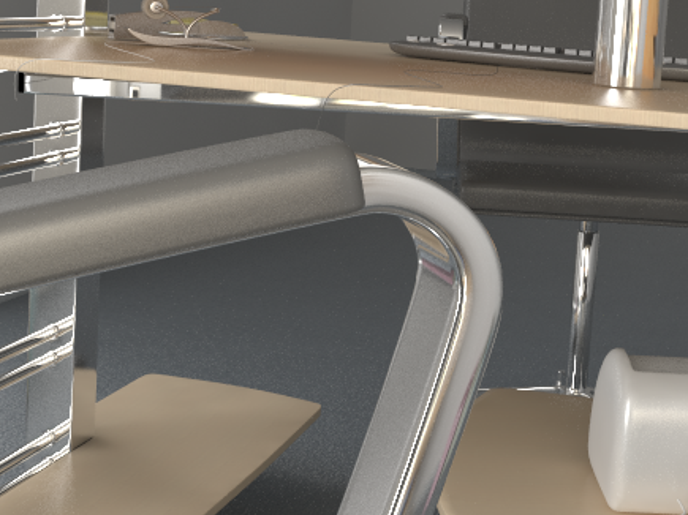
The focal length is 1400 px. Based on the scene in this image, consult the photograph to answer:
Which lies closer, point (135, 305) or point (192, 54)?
point (192, 54)

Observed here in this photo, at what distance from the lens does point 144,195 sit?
392 mm

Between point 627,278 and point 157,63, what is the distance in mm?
2865

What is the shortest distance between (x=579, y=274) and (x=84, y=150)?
94 cm

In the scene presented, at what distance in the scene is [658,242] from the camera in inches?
188

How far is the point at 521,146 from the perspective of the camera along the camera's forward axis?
266 cm

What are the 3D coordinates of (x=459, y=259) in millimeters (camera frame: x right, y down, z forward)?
(36, 1, 432)

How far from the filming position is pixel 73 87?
1497mm

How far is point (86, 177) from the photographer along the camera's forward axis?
0.41 metres

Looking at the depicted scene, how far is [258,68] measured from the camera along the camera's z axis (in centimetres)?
151

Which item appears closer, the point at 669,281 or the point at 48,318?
the point at 48,318

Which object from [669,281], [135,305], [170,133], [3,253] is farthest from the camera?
[170,133]

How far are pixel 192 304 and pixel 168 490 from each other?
1660mm

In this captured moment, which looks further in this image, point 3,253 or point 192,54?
point 192,54

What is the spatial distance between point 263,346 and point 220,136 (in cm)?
172

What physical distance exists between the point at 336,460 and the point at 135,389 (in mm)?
371

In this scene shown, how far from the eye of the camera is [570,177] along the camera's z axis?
87.1 inches

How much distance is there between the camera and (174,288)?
374cm

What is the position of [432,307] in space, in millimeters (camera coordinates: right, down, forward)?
(29, 16, 453)

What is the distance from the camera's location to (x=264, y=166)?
15.8 inches

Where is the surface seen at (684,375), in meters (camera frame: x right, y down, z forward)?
(0.37, 0.13, 1.50)

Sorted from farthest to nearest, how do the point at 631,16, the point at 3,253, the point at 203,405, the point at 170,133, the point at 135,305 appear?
the point at 170,133 > the point at 135,305 > the point at 203,405 > the point at 631,16 > the point at 3,253

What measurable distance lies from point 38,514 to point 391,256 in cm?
253
